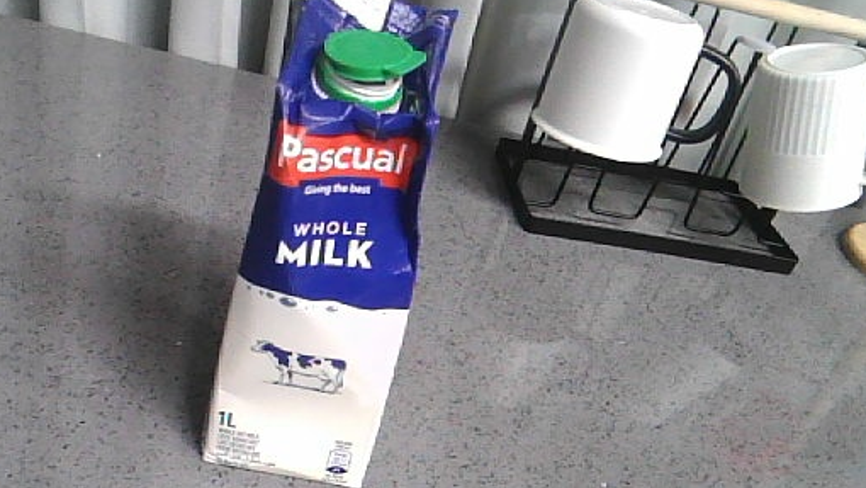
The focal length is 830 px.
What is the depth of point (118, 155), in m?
0.571
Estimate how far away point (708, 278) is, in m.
0.635
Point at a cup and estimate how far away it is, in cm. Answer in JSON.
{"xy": [800, 164], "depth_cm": 59.2}
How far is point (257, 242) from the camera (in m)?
0.299
